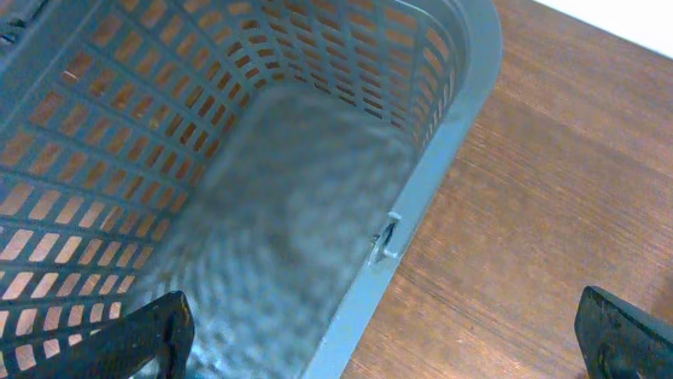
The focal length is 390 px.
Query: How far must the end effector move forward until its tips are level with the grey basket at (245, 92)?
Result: around 403mm
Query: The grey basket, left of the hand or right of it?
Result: left
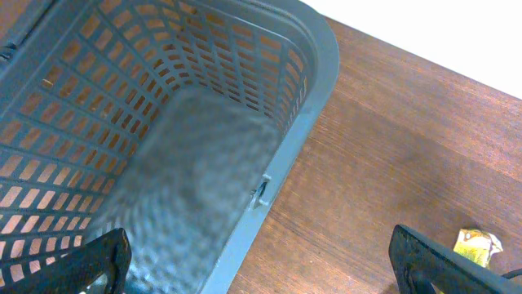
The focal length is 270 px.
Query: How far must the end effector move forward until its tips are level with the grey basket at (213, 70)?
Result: around 358mm
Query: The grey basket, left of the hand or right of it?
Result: left
